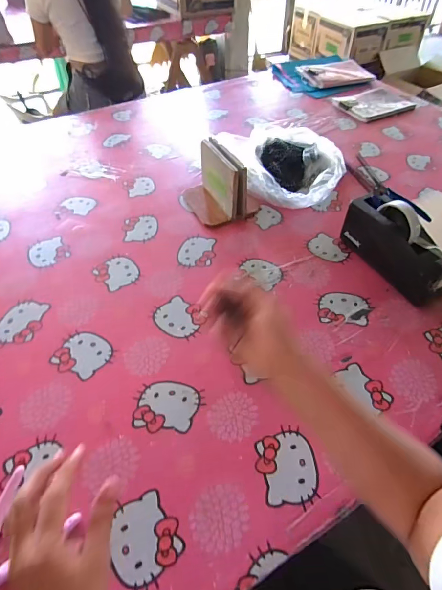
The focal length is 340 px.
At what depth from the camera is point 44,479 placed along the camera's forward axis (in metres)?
0.291

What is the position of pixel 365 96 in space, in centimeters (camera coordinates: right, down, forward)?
(47.3, -64.7, 105.8)

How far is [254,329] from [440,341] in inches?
13.77

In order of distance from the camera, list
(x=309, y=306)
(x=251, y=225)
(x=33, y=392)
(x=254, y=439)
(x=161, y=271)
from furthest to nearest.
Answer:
(x=251, y=225), (x=161, y=271), (x=309, y=306), (x=33, y=392), (x=254, y=439)

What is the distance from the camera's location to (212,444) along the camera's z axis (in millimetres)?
439

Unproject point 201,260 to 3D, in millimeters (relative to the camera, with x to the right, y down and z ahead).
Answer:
(-36, -67, 639)

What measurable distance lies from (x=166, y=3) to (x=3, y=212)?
1826mm

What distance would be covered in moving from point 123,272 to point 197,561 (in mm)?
443

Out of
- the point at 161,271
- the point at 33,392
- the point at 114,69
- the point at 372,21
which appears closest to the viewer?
the point at 33,392

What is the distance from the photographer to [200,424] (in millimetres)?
455

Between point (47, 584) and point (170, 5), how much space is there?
2434mm

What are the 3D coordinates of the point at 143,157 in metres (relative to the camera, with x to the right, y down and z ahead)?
(-0.202, -0.361, 0.882)

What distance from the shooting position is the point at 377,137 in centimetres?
91.5

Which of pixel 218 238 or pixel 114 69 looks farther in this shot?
pixel 114 69

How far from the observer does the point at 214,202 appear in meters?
0.732

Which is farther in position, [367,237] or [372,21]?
[372,21]

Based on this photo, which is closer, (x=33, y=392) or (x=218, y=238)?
(x=33, y=392)

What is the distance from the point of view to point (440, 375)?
0.478m

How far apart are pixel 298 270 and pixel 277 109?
0.692 m

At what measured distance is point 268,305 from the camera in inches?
13.47

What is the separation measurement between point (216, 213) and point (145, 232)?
0.153m

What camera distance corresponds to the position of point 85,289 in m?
0.605

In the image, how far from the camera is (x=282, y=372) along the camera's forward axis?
0.355 metres
